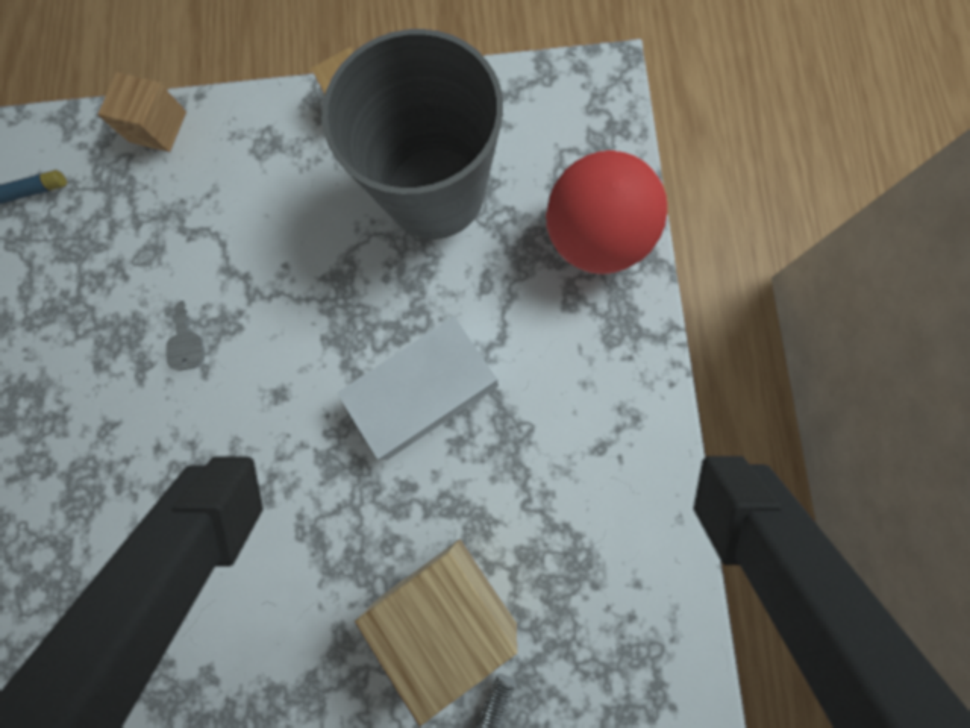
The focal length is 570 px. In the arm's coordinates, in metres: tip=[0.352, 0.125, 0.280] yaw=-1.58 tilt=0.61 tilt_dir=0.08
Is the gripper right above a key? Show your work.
Key: pixel (184, 343)
Spot straight below the gripper: (499, 476)
Error right in the image: about -0.194 m
Error up in the image: about 0.080 m
Image right, in the arm's axes = (cos(yaw), sin(yaw)) = (cos(-1.58), sin(-1.58)) = (-0.009, -1.000)
Image up, in the arm's axes = (-sin(yaw), cos(yaw)) = (1.000, -0.009)
Move = error right * image right + error up * image up = -0.194 * (-0.009, -1.000) + 0.080 * (1.000, -0.009) = (0.082, 0.193) m
Goal = tip + move = (0.352, 0.125) + (0.082, 0.193) = (0.434, 0.318) m
Distance to move = sqrt(0.082^2 + 0.193^2) = 0.210 m
Lined up (within 0.02 m)? 0.210 >= 0.02, so no
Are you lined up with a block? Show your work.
Block: pixel (417, 389)
Spot straight below the gripper: (499, 476)
Error right in the image: about -0.044 m
Error up in the image: about 0.048 m
Image right, in the arm's axes = (cos(yaw), sin(yaw)) = (cos(-1.58), sin(-1.58)) = (-0.009, -1.000)
Image up, in the arm's axes = (-sin(yaw), cos(yaw)) = (1.000, -0.009)
Move = error right * image right + error up * image up = -0.044 * (-0.009, -1.000) + 0.048 * (1.000, -0.009) = (0.048, 0.044) m
Goal = tip + move = (0.352, 0.125) + (0.048, 0.044) = (0.400, 0.169) m
Distance to move = sqrt(0.048^2 + 0.044^2) = 0.065 m
Lined up (within 0.02 m)? 0.065 >= 0.02, so no
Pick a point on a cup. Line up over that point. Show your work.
Cup: pixel (417, 128)
Spot straight below the gripper: (499, 476)
Error right in the image: about -0.048 m
Error up in the image: about 0.209 m
Image right, in the arm's axes = (cos(yaw), sin(yaw)) = (cos(-1.58), sin(-1.58)) = (-0.009, -1.000)
Image up, in the arm's axes = (-sin(yaw), cos(yaw)) = (1.000, -0.009)
Move = error right * image right + error up * image up = -0.048 * (-0.009, -1.000) + 0.209 * (1.000, -0.009) = (0.209, 0.046) m
Goal = tip + move = (0.352, 0.125) + (0.209, 0.046) = (0.561, 0.171) m
Distance to move = sqrt(0.209^2 + 0.046^2) = 0.214 m
Lined up to begin with (within 0.02 m)? 0.214 >= 0.02, so no
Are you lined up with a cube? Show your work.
Cube: pixel (440, 631)
Spot straight below the gripper: (499, 476)
Error right in the image: about -0.026 m
Error up in the image: about -0.069 m
Image right, in the arm's axes = (cos(yaw), sin(yaw)) = (cos(-1.58), sin(-1.58)) = (-0.009, -1.000)
Image up, in the arm's axes = (-sin(yaw), cos(yaw)) = (1.000, -0.009)
Move = error right * image right + error up * image up = -0.026 * (-0.009, -1.000) + (-0.069) * (1.000, -0.009) = (-0.069, 0.027) m
Goal = tip + move = (0.352, 0.125) + (-0.069, 0.027) = (0.283, 0.152) m
Distance to move = sqrt((-0.069)^2 + 0.027^2) = 0.074 m
Lined up (within 0.02 m)? 0.074 >= 0.02, so no
